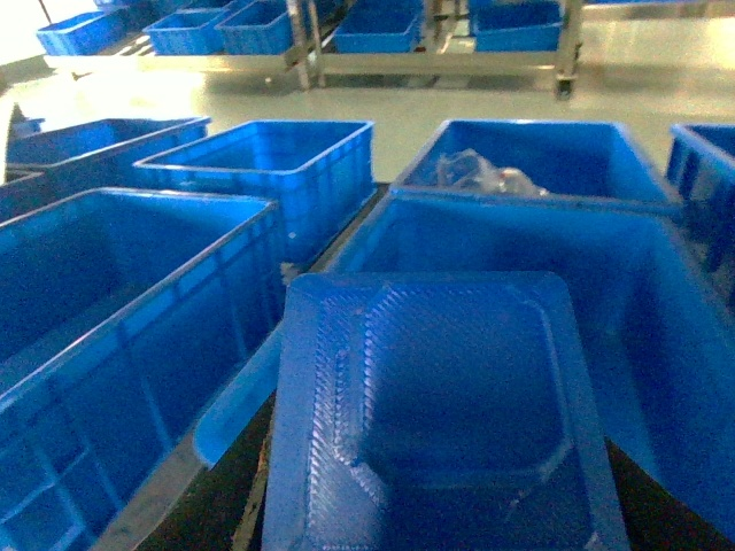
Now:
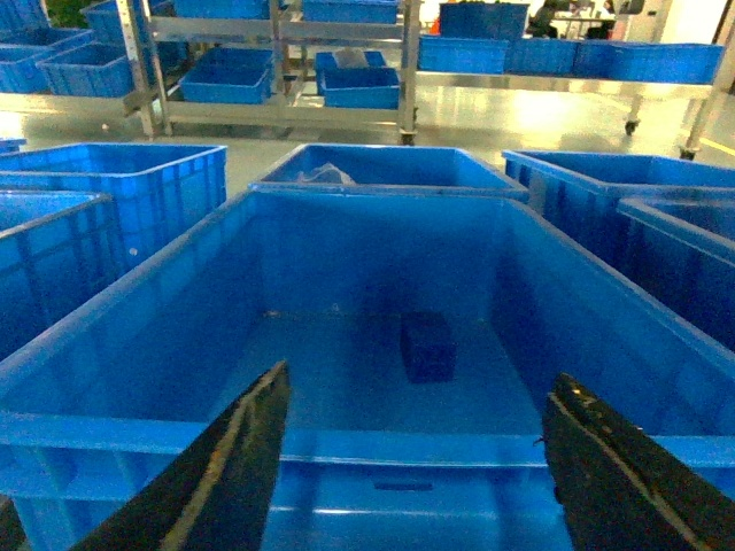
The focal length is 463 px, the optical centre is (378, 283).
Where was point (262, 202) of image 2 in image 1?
[402, 209]
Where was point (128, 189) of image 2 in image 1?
[289, 184]
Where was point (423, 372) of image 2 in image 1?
hidden
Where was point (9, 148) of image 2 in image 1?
[200, 130]
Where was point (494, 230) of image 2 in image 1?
[635, 247]
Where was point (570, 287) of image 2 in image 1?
[700, 344]
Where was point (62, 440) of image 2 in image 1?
hidden
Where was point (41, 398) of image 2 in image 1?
[241, 425]
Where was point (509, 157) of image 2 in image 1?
[678, 135]
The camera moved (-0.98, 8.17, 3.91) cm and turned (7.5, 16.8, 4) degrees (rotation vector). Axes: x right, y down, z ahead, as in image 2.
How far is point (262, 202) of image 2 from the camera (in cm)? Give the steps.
In image 1: (402, 209)
Lens distortion: small
With the camera's turn undone = (402, 209) rotated by (-7.5, -16.8, -4) degrees = (261, 273)
Parallax in y = 273 − 202 = 71 px
Pixels from centre = 273 − 283 = -10 px
Depth = (focal length × move down − pixels from centre × move ahead) / parallax = (463 × 8.17 − (-10) × 3.91) / 71 = (3782.71 − (-39.1)) / 71 = 3821.81 / 71 = 53.8 cm
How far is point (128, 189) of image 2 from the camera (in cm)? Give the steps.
In image 1: (289, 184)
Lens distortion: small
With the camera's turn undone = (289, 184) rotated by (-7.5, -16.8, -4) degrees = (133, 251)
Parallax in y = 251 − 189 = 62 px
Pixels from centre = 251 − 283 = -32 px
Depth = (focal length × move down − pixels from centre × move ahead) / parallax = (463 × 8.17 − (-32) × 3.91) / 62 = (3782.71 − (-125.12)) / 62 = 3907.83 / 62 = 63.0 cm
